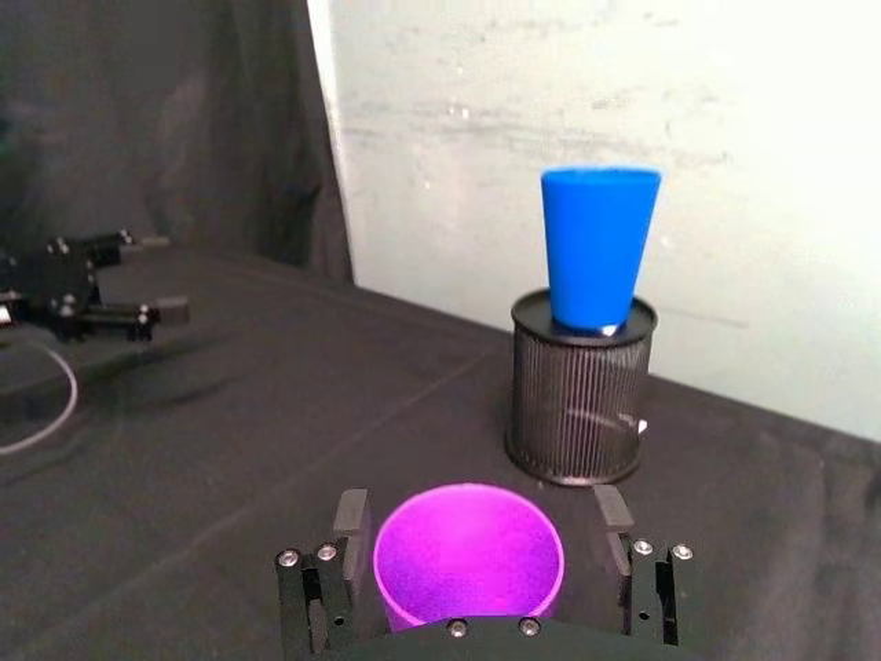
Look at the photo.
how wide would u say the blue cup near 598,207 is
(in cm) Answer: 5.0 cm
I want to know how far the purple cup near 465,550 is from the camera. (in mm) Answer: 220 mm
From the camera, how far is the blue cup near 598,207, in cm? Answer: 26.9 cm
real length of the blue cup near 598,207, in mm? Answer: 94 mm
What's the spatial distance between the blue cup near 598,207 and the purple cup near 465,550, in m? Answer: 0.173 m
